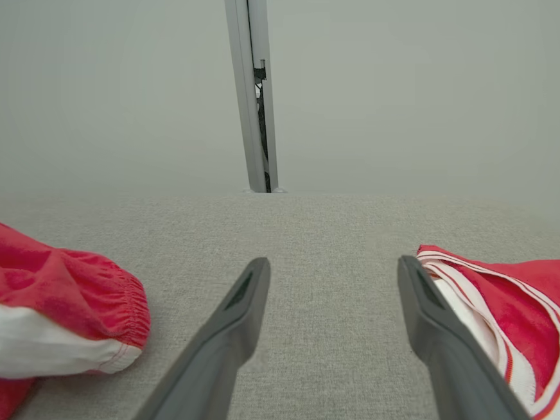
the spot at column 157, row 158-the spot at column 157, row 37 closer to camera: the spot at column 157, row 37
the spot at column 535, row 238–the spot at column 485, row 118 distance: 14 inches
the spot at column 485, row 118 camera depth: 22 inches
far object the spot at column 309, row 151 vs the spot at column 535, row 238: the spot at column 309, row 151
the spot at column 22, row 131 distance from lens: 27 inches
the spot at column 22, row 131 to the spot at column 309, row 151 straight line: 22 inches
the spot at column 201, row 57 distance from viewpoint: 23 inches
